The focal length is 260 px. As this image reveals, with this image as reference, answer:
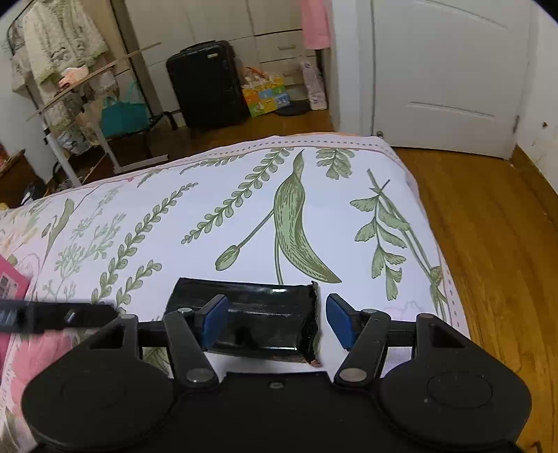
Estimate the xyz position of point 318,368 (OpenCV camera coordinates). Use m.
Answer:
(0.029, 0.085, 0.158)

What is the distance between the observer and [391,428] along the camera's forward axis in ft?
0.127

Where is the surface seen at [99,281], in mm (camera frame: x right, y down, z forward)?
(-201, 45, 246)

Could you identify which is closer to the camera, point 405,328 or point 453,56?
point 405,328

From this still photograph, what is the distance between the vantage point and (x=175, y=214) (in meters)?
0.288

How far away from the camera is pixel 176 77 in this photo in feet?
3.757

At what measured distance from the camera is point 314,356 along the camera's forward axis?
0.160 m

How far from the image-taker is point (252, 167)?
1.041 feet

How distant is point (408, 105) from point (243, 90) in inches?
36.93

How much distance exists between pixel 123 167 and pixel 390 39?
4.801ft

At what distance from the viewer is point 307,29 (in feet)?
2.844

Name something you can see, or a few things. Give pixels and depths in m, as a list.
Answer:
- colourful box (267,96): 1.400 m
- white bedsheet (209,244): 0.245 m
- black suitcase (206,87): 1.220 m
- teal bag (120,113): 1.194 m
- white door (443,77): 0.737 m
- black snack wrapper (255,317): 0.170 m

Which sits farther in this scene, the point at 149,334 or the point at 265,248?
the point at 265,248

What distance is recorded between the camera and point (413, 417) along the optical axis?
39mm

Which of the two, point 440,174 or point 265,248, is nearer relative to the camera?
point 265,248

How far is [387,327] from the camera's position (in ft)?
0.273

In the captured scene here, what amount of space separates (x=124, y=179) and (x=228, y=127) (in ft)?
3.875

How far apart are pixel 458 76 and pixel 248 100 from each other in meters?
1.162
